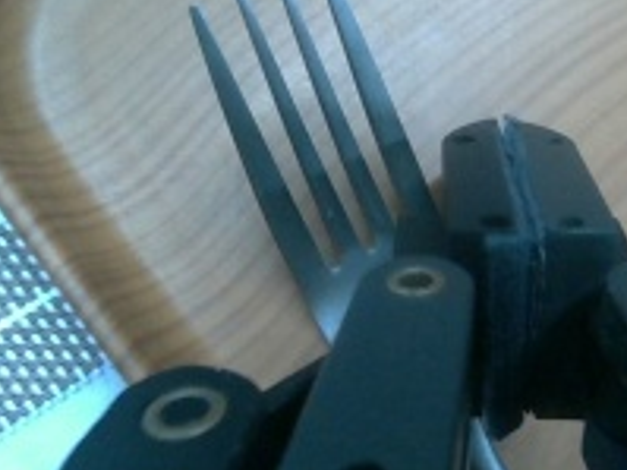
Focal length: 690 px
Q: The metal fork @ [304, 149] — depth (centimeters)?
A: About 10.3 cm
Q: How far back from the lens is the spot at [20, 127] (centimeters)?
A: About 10.0 cm
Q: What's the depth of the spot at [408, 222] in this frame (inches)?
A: About 3.7 in
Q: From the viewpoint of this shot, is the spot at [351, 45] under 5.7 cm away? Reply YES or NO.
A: NO
